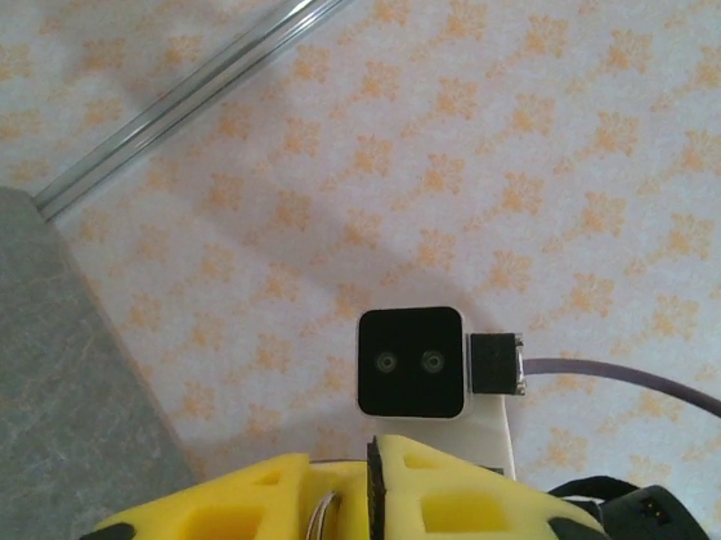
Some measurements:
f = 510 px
Give me the range from the camera to the patterned wall at pixel column 507, row 160. Use a full sentence.

The estimated depth of the patterned wall at pixel column 507, row 160 from the camera is 618 millimeters.

What distance is the point at column 303, row 253 from the camera at? Use a full sentence.

From the viewpoint of this photo, the point at column 303, row 253 is 651 millimeters away.

Need depth of the point at column 8, row 269 from the camera. Use a full sentence.

The z-distance from the camera to the point at column 8, row 269 is 534 millimeters.

I need to know: is the point at column 85, row 237 nearer the camera than the point at column 110, row 421 is? True or false?

False.

How far from the camera would you say the point at column 473, row 275 is? Use a full sentence.

In this image, the depth of the point at column 473, row 275 is roughly 625 millimeters.

Depth of the point at column 518, row 246 from the viewer? Use a full sentence.

The point at column 518, row 246 lies at roughly 618 millimeters from the camera.

